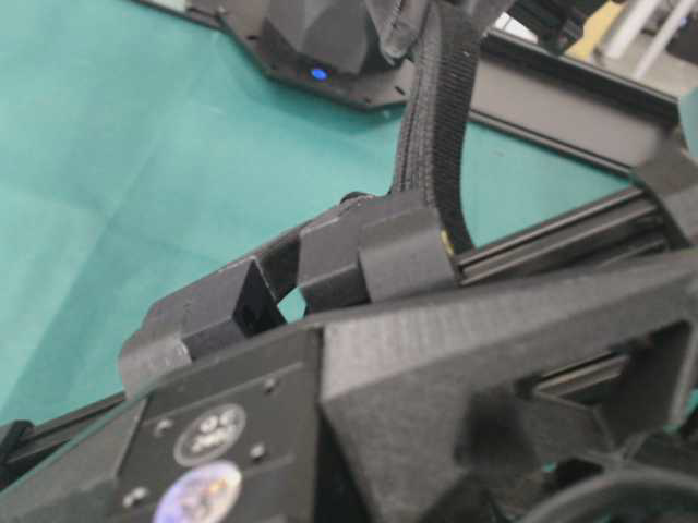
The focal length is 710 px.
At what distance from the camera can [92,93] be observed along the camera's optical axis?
0.476 metres

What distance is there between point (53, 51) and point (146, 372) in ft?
1.402

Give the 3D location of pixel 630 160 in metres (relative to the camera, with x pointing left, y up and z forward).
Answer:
(-0.279, 0.108, 0.691)

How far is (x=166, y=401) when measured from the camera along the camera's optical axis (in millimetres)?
101

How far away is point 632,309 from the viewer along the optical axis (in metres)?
0.091

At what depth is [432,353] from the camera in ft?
0.298

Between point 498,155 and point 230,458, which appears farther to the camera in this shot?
point 498,155

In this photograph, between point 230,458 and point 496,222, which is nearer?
point 230,458

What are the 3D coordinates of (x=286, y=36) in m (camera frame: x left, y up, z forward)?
(0.048, 0.190, 0.572)

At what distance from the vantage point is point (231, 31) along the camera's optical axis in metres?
0.568

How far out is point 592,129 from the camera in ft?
2.291

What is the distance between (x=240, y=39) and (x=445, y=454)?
0.524 meters

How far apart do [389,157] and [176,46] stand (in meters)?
0.185

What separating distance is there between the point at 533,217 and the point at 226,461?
534mm

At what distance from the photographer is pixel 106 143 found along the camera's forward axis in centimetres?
45.4

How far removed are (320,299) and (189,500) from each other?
0.049 metres

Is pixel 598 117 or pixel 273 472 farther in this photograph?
pixel 598 117

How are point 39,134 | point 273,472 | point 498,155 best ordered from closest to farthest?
point 273,472 < point 39,134 < point 498,155

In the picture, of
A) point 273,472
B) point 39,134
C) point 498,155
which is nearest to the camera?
point 273,472

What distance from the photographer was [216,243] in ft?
1.440

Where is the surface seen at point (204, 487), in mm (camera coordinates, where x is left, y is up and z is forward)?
(16, -25, 81)

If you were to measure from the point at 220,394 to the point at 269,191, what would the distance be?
0.397 metres

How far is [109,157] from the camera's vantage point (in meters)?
0.448
